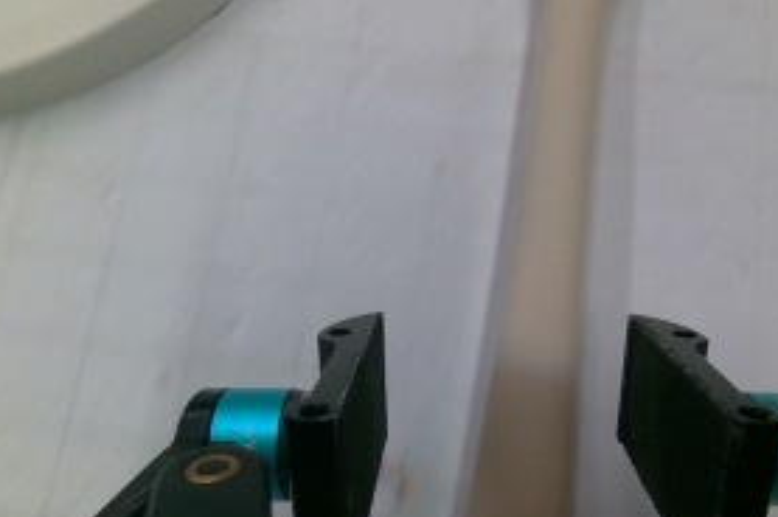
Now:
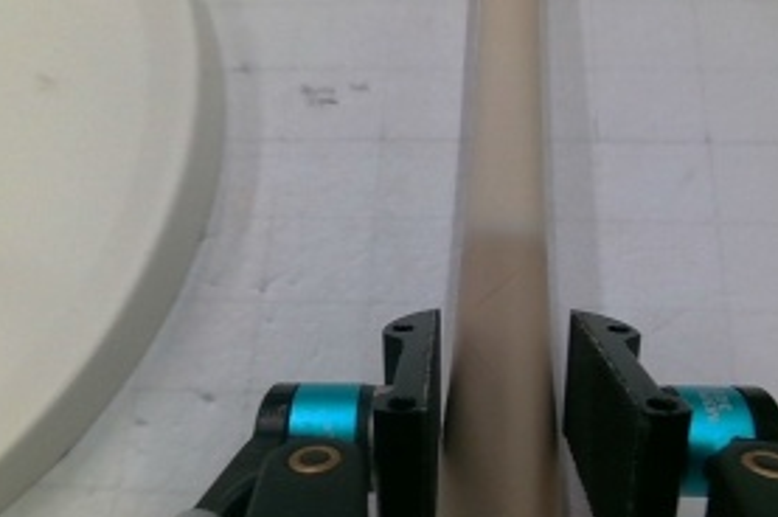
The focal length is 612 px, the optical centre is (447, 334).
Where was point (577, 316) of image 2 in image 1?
on the gripper
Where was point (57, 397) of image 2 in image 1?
out of view
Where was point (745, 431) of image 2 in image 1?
on the gripper
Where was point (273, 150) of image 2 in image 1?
out of view
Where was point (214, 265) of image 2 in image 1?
out of view
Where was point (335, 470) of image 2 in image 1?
on the gripper
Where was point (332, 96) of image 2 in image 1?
out of view
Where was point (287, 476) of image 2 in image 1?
on the gripper
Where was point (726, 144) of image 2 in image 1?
out of view
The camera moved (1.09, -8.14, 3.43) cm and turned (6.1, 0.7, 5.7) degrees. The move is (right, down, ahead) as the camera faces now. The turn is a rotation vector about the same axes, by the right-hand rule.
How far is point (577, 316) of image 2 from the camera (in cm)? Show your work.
In image 1: it moves with the camera, so can't triangulate
Estimated depth ≈ 9.7 cm
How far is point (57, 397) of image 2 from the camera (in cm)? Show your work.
In image 1: out of view, so can't triangulate
Estimated depth ≈ 11.6 cm
